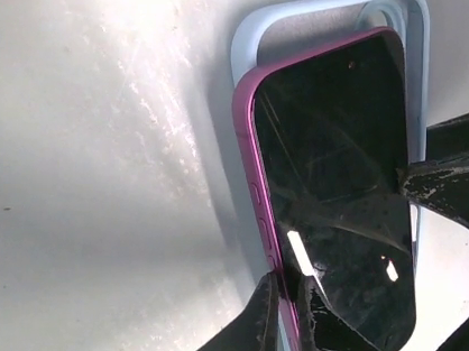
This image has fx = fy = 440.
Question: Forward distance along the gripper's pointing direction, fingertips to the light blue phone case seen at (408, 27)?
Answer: Estimated 8.3 cm.

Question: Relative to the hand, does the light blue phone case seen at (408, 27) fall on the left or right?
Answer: Right, I think.

